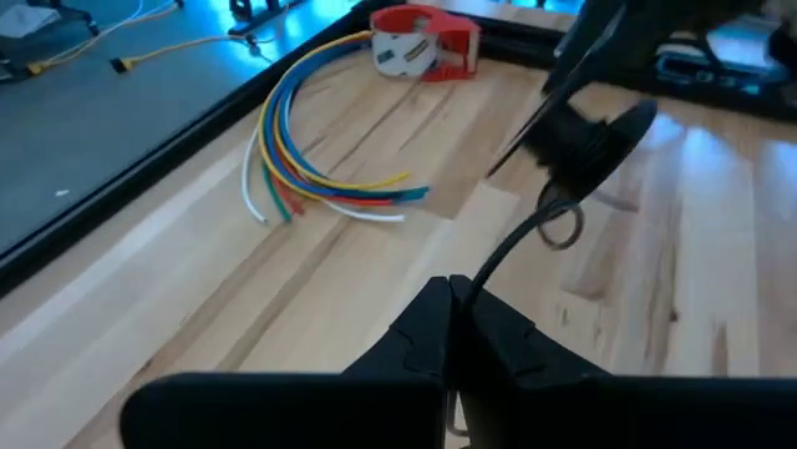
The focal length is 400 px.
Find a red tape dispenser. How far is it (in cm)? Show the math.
Position in the image: (425, 39)
Opposite edges: (372, 38), (477, 48)
Size in the image = sqrt((477 - 372)**2 + (48 - 38)**2) = 105 px
True size ~ 12.5 cm
Distance from the camera = focal length * true size / size in the image = 400 * 12.5 / 105 = 47.6 cm
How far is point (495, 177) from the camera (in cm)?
37.7
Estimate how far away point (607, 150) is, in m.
0.168
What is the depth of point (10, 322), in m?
0.290
